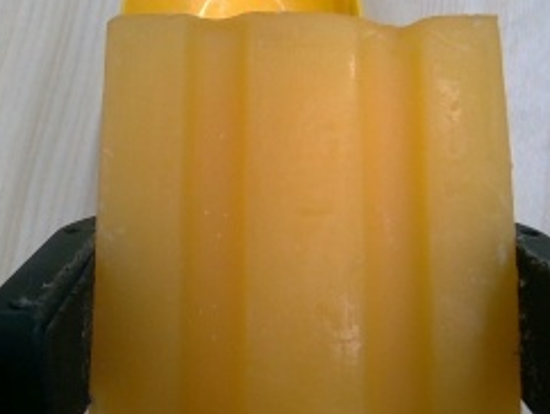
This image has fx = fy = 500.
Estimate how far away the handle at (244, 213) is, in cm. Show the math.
Real span ≈ 6.7 cm
Edges: (96, 213), (512, 213)
Apparent span = 512 - 96 = 416 px
Depth = focal length · real span / apparent span = 500 · 6.7 / 416 = 8.1 cm
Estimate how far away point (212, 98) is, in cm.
7.9
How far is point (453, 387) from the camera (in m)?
0.076
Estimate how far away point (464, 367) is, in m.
0.076
